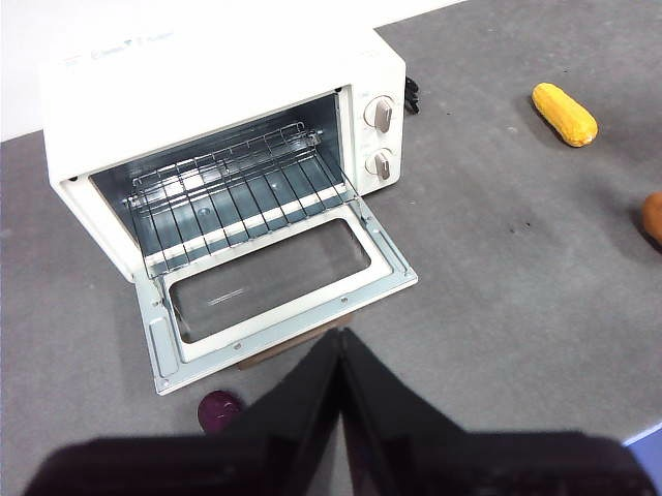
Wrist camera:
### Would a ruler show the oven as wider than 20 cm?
yep

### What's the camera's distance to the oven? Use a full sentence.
Along the camera's viewing axis, the oven is 63.0 cm out.

